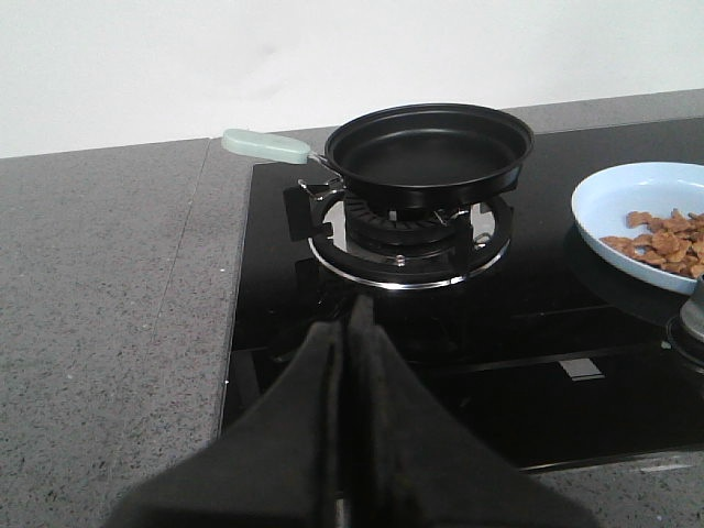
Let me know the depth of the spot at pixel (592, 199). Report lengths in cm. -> approximately 47.9 centimeters
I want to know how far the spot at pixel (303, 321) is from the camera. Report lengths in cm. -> approximately 39.7 centimeters
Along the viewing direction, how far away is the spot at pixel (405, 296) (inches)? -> approximately 16.2 inches
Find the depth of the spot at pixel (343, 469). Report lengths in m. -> approximately 0.091 meters
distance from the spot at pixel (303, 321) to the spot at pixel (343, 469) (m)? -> approximately 0.309 meters
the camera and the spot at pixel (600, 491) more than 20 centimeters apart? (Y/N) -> Y
